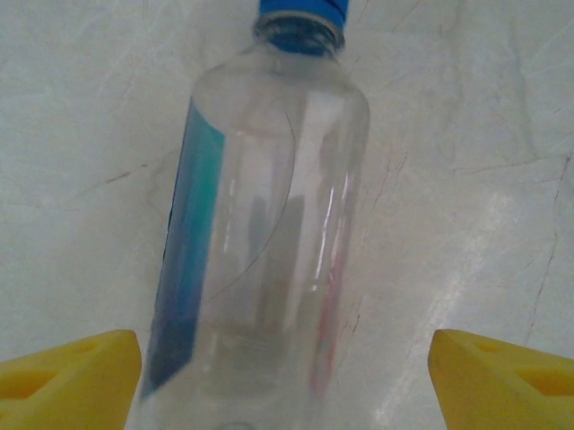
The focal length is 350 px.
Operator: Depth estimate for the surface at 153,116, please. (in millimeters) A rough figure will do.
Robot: 142
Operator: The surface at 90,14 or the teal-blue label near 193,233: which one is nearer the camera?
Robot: teal-blue label near 193,233
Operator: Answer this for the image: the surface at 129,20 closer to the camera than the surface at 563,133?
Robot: Yes.
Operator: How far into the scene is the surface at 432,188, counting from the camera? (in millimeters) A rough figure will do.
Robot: 155
